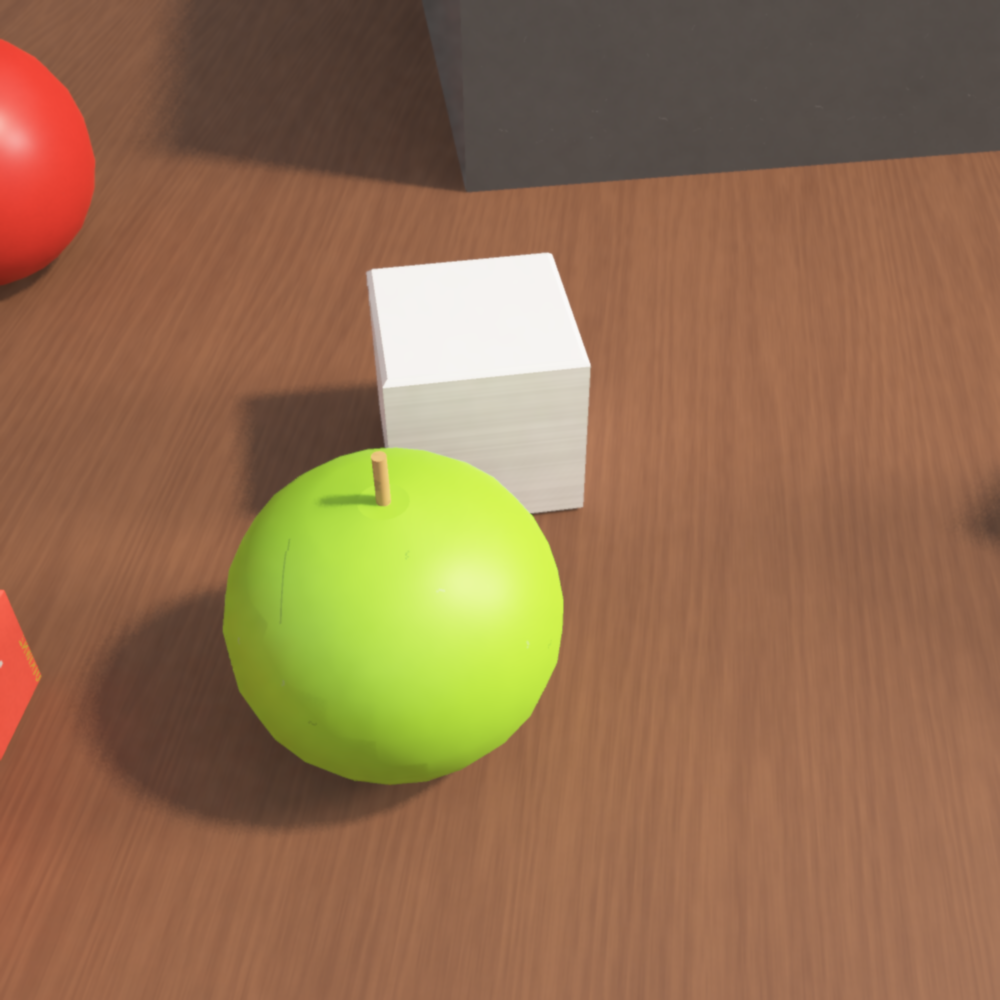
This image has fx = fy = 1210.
The photo places the cube at <485, 372> at a depth of 10 inches.
The nearer to the camera, of the spot at pixel <83, 452> and the spot at pixel <880, 957>, is the spot at pixel <880, 957>.
The camera is separated from the spot at pixel <215, 417> by 12 inches.
The distance between the lens and the spot at pixel <298, 619> is 8 inches.
The photo places the spot at pixel <18, 629> at a depth of 9 inches.
Ranking the spot at pixel <474, 667> and the spot at pixel <43, 140> by depth, the farther comes out as the spot at pixel <43, 140>.
The 3D distance between the spot at pixel <83, 452> and the cube at <485, 372> comes to 4 inches.
